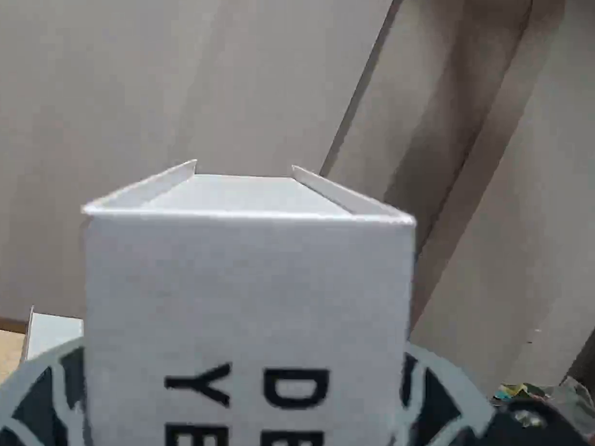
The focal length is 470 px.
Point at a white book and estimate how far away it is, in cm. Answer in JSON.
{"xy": [247, 322], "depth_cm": 7.6}
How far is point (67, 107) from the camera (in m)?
1.557
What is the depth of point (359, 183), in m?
1.987
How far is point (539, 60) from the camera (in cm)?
183.0
